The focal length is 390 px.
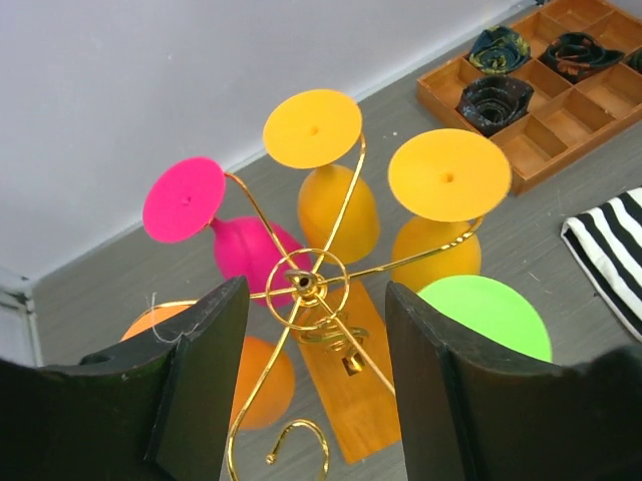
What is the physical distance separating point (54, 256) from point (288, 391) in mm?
577

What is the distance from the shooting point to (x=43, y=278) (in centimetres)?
71.2

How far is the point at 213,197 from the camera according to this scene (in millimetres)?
289

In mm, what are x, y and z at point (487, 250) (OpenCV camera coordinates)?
(243, 11, 574)

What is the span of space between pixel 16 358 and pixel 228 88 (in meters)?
0.580

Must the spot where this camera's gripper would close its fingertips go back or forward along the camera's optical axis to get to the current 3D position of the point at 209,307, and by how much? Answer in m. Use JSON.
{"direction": "back", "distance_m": 0.039}

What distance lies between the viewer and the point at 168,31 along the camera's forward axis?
516 mm

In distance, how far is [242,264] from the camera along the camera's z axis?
349mm

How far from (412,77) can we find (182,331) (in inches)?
29.96

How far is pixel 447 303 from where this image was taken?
0.214 meters

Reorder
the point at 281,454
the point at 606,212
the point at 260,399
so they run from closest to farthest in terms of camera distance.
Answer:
the point at 260,399 < the point at 281,454 < the point at 606,212

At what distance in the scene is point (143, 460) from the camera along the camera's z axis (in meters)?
0.068

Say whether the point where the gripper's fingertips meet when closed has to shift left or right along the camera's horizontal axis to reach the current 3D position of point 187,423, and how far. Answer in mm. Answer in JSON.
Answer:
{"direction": "left", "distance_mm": 26}

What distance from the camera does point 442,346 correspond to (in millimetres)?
84

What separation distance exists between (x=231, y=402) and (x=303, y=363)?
1.470ft

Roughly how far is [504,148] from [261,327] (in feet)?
1.576

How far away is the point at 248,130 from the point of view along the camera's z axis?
2.311ft

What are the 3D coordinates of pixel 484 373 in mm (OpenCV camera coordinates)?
(25, 20, 60)

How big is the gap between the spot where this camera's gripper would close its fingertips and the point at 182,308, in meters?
0.131

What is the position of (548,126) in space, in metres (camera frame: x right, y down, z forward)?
(0.342, -0.175, 0.586)

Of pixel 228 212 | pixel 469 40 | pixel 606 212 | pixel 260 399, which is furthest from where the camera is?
pixel 469 40

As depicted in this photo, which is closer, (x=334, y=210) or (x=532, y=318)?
(x=532, y=318)

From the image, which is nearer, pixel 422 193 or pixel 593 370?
pixel 593 370

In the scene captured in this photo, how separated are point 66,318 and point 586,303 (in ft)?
2.635

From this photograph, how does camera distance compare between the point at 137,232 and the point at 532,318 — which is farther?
the point at 137,232

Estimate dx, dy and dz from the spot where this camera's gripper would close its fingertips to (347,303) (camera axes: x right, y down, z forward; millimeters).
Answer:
(40, 70, 415)

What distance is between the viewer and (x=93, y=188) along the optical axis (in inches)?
25.18
